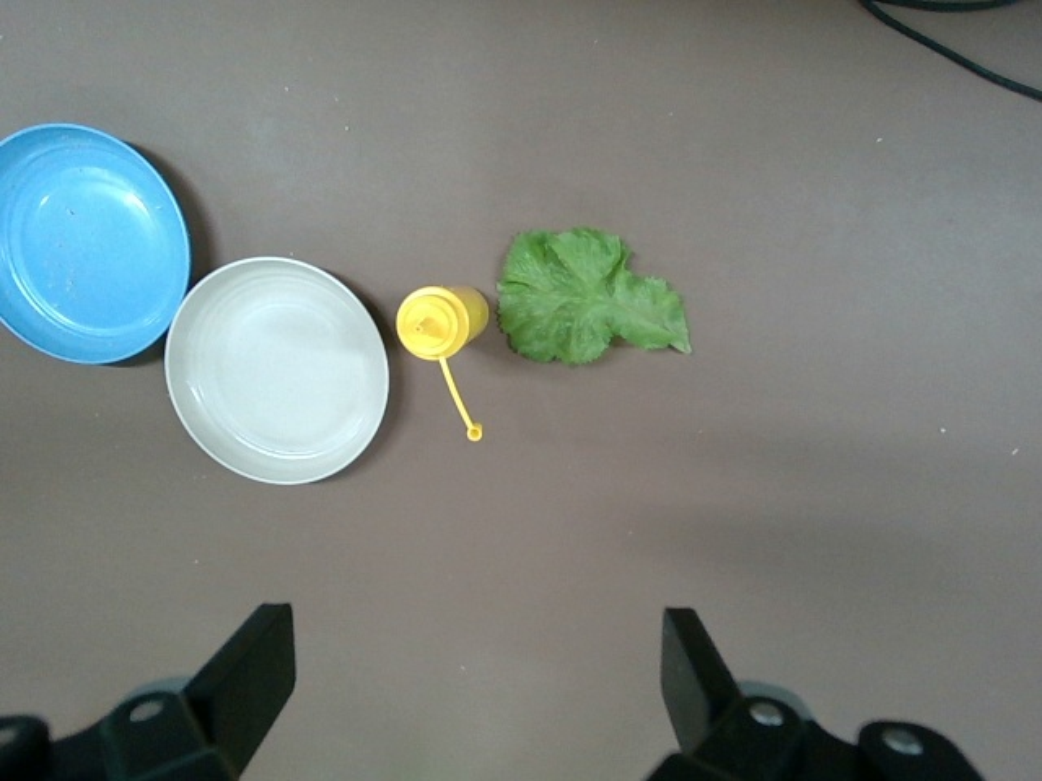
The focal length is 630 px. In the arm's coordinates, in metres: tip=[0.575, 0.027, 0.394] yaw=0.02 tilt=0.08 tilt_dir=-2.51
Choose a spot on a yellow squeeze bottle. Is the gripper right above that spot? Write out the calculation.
Yellow squeeze bottle: at (440, 318)
Spot straight below the gripper: (538, 388)
Error right in the image ≈ -0.055 m
Error up in the image ≈ 0.068 m
Image right, in the arm's axes = (cos(yaw), sin(yaw)) = (cos(0.02), sin(0.02)) = (1.000, 0.020)
Image up, in the arm's axes = (-sin(yaw), cos(yaw)) = (-0.020, 1.000)
Move = error right × image right + error up × image up = -0.055 × (1.000, 0.020) + 0.068 × (-0.020, 1.000) = (-0.056, 0.067) m
Target = tip + move = (0.575, 0.027) + (-0.056, 0.067) = (0.519, 0.094) m
Distance to move = √((-0.056)² + 0.067²) = 0.087 m
Lined up (within 0.02 m)? 0.087 ≥ 0.02, so no
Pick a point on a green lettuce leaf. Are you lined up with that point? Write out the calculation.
Green lettuce leaf: at (573, 296)
Spot straight below the gripper: (538, 388)
Error right in the image ≈ 0.031 m
Error up in the image ≈ 0.078 m
Image right, in the arm's axes = (cos(yaw), sin(yaw)) = (cos(0.02), sin(0.02)) = (1.000, 0.020)
Image up, in the arm's axes = (-sin(yaw), cos(yaw)) = (-0.020, 1.000)
Move = error right × image right + error up × image up = 0.031 × (1.000, 0.020) + 0.078 × (-0.020, 1.000) = (0.029, 0.079) m
Target = tip + move = (0.575, 0.027) + (0.029, 0.079) = (0.604, 0.106) m
Distance to move = √(0.029² + 0.079²) = 0.084 m
Lined up (within 0.02 m)? 0.084 ≥ 0.02, so no
